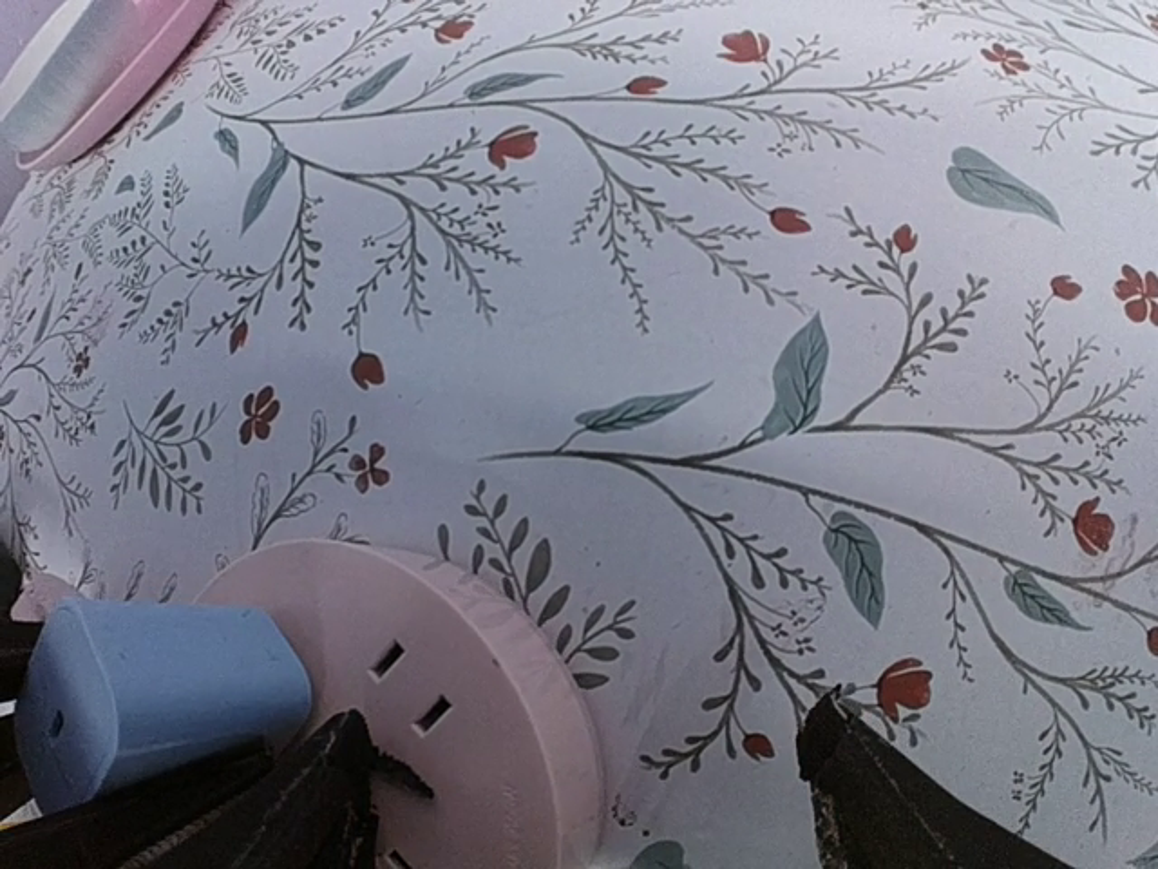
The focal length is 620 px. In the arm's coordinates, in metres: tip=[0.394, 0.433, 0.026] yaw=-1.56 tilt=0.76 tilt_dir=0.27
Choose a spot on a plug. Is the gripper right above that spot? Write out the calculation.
Plug: at (163, 699)
Where the gripper would land: (616, 722)
Gap right in the picture ≈ -0.051 m
Gap up in the picture ≈ 0.008 m
Picture right, in the arm's axes = (cos(yaw), sin(yaw)) = (cos(-1.56), sin(-1.56)) = (0.011, -1.000)
Picture up, in the arm's axes = (-sin(yaw), cos(yaw)) = (1.000, 0.011)
Move = gap right × picture right + gap up × picture up = -0.051 × (0.011, -1.000) + 0.008 × (1.000, 0.011) = (0.007, 0.051) m
Target = tip + move = (0.394, 0.433) + (0.007, 0.051) = (0.401, 0.484) m
Distance to move = √(0.007² + 0.051²) = 0.051 m
Lined up (within 0.02 m)? 0.051 ≥ 0.02, so no
